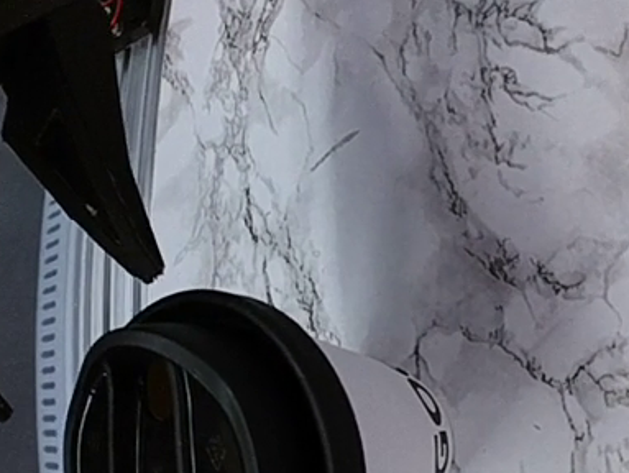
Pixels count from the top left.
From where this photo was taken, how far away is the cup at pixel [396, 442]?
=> 13.5 cm.
